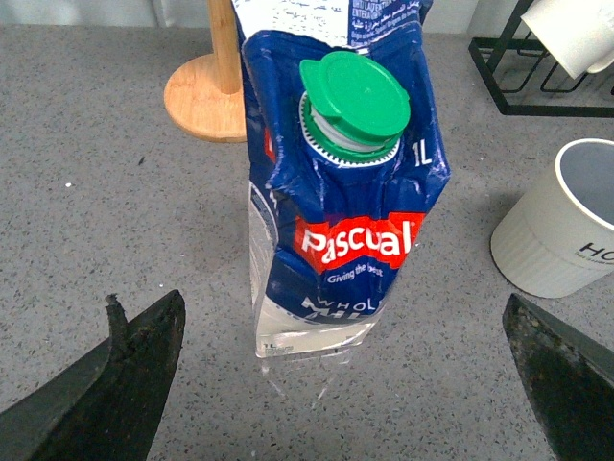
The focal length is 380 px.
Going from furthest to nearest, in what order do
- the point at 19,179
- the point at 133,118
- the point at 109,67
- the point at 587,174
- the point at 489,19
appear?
the point at 489,19 > the point at 109,67 > the point at 133,118 > the point at 19,179 > the point at 587,174

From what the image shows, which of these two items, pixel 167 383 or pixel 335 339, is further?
pixel 335 339

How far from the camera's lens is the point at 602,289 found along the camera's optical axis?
310 millimetres

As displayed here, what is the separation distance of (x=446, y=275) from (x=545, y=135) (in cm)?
23.0

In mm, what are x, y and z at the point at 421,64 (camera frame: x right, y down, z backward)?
(35, -52, -116)

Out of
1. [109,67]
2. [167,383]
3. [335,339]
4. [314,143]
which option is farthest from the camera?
[109,67]

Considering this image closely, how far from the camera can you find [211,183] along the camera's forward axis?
0.337 m

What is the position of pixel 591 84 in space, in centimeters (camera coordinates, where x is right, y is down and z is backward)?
(35.5, -18.8, -47.2)

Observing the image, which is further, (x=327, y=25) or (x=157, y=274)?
(x=157, y=274)

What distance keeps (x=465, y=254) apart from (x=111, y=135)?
0.336 meters

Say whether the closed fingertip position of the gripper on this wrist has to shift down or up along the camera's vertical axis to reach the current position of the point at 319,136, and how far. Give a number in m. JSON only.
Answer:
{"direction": "up", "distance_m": 0.047}

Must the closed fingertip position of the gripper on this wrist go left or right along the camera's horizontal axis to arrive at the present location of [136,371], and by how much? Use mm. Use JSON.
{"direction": "left", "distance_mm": 44}

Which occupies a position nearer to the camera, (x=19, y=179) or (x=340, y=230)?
(x=340, y=230)

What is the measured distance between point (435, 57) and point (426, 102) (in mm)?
429

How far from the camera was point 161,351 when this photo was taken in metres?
0.087

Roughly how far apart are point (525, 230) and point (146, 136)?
333 millimetres

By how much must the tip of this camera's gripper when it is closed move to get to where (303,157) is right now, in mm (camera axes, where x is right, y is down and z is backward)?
(-11, -41, -8)

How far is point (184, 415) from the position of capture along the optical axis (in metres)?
0.236

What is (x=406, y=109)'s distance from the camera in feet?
0.363

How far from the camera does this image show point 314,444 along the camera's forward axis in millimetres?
234

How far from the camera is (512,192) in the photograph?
363 millimetres

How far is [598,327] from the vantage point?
0.955 ft

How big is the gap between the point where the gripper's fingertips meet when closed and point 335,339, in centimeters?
14.7

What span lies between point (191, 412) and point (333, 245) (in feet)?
0.583

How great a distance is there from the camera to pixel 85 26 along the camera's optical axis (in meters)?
0.451

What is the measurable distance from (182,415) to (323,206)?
0.192 metres

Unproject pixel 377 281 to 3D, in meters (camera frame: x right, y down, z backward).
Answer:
(0.025, 0.015, -0.132)
